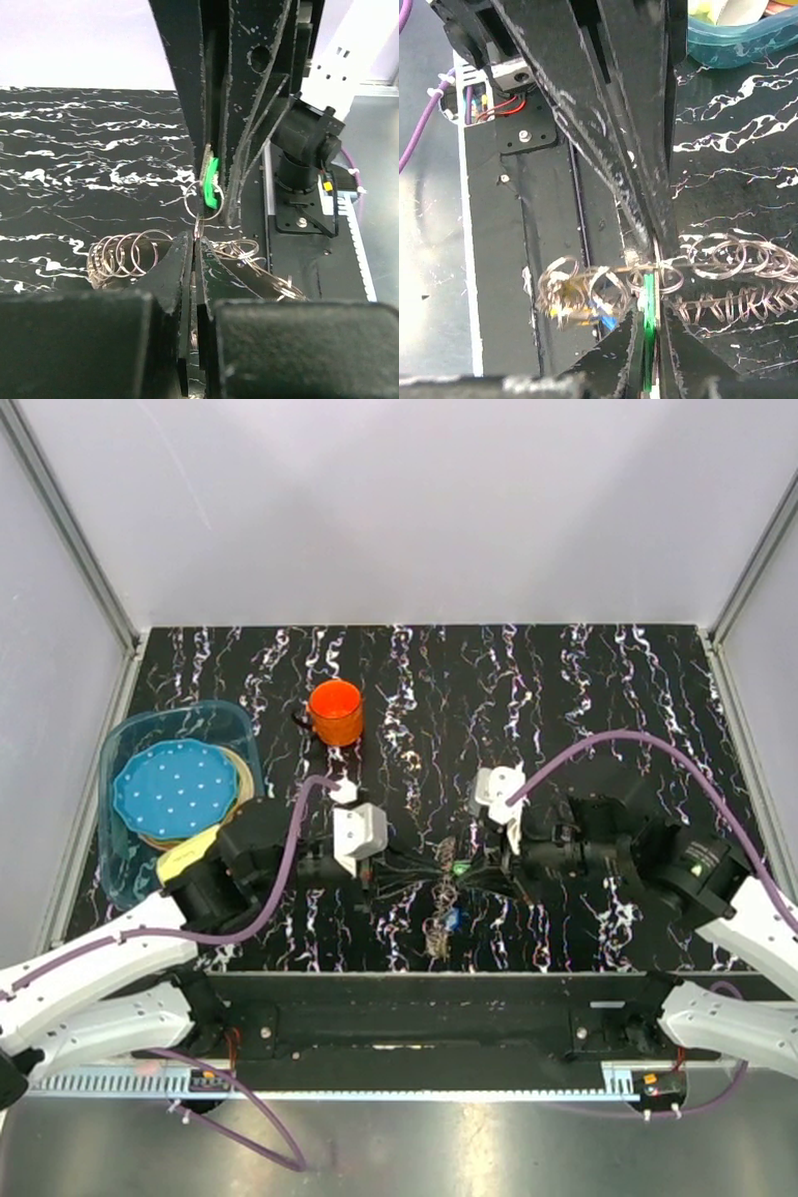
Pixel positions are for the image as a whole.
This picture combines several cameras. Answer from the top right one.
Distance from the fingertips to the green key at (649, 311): 36 mm.
